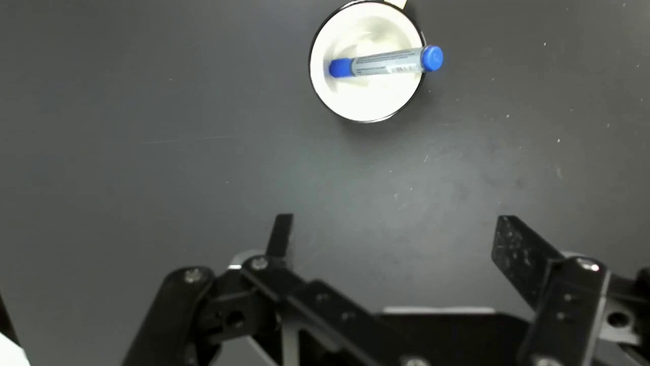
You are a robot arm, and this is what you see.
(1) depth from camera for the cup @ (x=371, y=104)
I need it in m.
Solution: 0.308
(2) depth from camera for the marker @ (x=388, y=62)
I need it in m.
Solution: 0.299
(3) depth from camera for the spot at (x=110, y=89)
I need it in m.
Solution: 0.427
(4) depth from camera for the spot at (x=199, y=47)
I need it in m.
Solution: 0.400
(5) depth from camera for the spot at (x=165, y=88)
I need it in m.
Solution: 0.417
